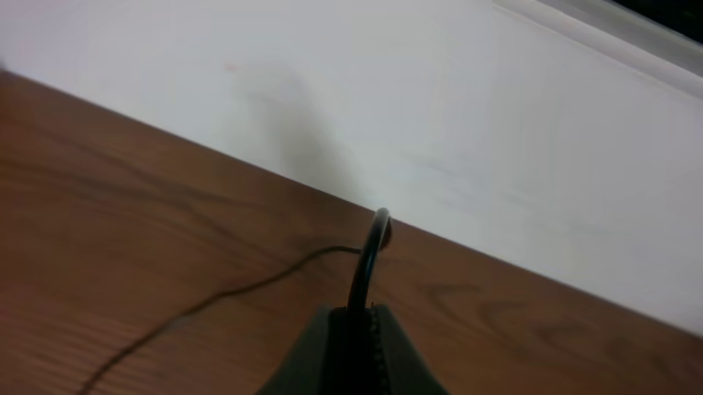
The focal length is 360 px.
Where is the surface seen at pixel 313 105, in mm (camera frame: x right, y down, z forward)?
(-51, -117, 452)

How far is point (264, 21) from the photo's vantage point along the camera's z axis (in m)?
0.38

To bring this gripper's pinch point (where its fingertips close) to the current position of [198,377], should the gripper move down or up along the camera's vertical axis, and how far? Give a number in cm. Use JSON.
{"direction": "down", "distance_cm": 16.7}

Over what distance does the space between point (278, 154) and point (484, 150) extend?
29.2 cm

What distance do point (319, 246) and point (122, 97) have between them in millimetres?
363

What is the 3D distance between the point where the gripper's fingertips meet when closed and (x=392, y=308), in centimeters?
43.6

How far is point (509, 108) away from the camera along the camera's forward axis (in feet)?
1.28

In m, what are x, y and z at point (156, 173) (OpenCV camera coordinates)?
(-0.286, -0.035, 0.514)

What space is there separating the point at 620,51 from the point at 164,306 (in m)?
0.55

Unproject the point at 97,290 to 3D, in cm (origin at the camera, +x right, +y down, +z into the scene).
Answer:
(-30.0, 10.8, 41.2)

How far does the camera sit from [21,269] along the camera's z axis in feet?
1.31

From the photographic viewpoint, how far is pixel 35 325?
377 mm

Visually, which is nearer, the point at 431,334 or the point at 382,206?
the point at 431,334

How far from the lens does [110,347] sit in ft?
1.27

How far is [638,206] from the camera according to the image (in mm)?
459

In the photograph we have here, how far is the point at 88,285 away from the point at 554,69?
56.0cm

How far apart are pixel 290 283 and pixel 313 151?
18.8 cm

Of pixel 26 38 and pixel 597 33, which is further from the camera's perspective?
pixel 26 38

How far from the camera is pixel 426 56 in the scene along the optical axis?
36.9 cm

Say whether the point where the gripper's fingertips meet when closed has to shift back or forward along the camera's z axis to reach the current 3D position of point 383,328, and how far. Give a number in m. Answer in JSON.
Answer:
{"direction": "back", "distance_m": 0.018}

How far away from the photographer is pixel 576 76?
349 millimetres

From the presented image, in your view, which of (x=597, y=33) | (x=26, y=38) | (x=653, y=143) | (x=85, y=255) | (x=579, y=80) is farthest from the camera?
(x=26, y=38)

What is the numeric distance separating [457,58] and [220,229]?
14.62 inches

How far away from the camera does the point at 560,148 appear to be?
0.42 metres

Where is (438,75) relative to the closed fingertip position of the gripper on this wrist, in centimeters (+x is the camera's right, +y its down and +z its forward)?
(9.2, -16.6, 28.7)

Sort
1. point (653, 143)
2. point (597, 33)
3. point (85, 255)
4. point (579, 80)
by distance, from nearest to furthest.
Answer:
point (597, 33), point (579, 80), point (653, 143), point (85, 255)
